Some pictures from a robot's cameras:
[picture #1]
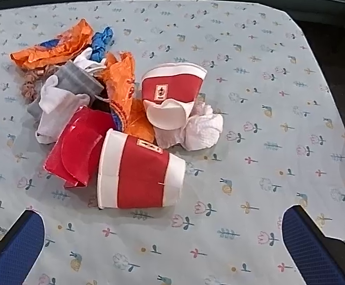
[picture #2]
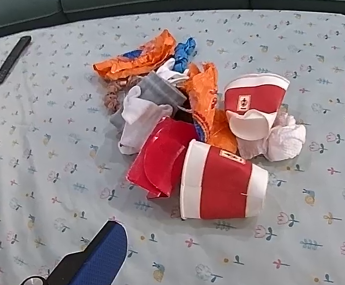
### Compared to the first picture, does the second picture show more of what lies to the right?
no

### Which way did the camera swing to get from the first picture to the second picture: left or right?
left

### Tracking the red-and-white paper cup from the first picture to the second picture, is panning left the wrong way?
yes

